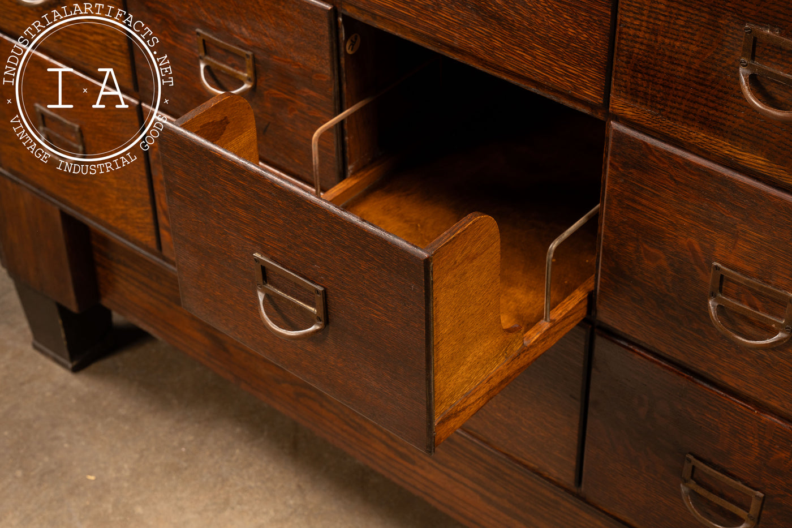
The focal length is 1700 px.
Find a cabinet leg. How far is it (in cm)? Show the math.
Position in the image: (65, 329)
Endpoints: (14, 284), (106, 351)
Size in pixels = sqrt((106 - 14)^2 + (351 - 284)^2) = 114 px
Actual size ≈ 11.0 cm
Depth = focal length * actual size / size in pixels = 1700 * 11.0 / 114 = 164.0 cm
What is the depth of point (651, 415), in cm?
111.4
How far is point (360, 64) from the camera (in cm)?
115.7
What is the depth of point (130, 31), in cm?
126.7
